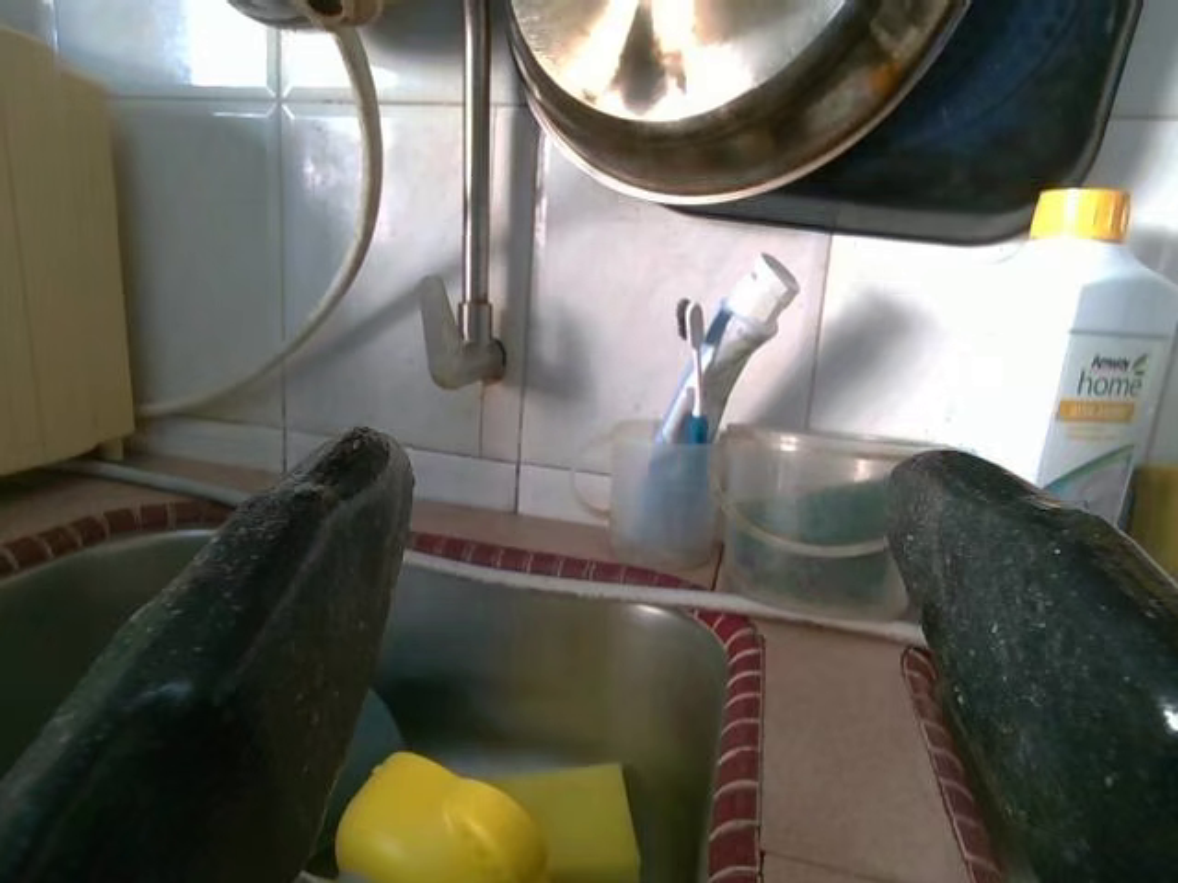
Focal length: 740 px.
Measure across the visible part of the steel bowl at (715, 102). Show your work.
Real size ≈ 20.7 cm
Endpoints: (529, 102), (897, 102)
Size in pixels = 897 − 529 = 368 px
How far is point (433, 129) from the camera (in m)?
0.488
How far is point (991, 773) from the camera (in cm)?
8.0
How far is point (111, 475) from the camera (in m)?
0.518
